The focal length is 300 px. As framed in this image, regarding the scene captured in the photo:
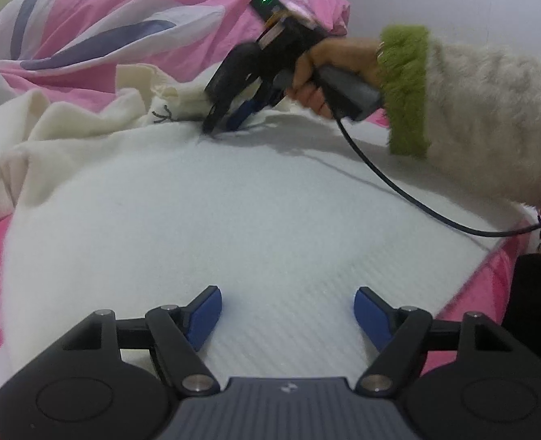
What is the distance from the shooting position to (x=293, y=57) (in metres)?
0.259

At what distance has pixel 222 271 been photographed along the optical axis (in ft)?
0.543

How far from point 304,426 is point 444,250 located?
0.176 metres

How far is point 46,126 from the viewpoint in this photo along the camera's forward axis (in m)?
0.250

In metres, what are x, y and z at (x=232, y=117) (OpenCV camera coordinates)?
(-0.046, -0.120, 0.341)

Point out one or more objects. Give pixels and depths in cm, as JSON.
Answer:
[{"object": "white sweater", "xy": [244, 222], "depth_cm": 20.3}]

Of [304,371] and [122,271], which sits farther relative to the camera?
[122,271]

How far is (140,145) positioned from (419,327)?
1.002 feet

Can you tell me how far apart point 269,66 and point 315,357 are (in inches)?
10.16

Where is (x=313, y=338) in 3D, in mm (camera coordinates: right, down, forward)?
(19, 54, 131)

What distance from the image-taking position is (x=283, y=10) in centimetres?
24.3

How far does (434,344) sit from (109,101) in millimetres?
437

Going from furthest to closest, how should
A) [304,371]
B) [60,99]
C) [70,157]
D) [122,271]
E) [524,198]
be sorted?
[60,99] → [70,157] → [524,198] → [122,271] → [304,371]

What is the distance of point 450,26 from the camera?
3.428ft

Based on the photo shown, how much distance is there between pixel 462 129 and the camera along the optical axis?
21.6cm

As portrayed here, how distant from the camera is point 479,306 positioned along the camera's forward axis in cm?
15.8

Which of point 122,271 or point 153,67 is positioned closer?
point 122,271

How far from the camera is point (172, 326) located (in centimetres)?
8.7
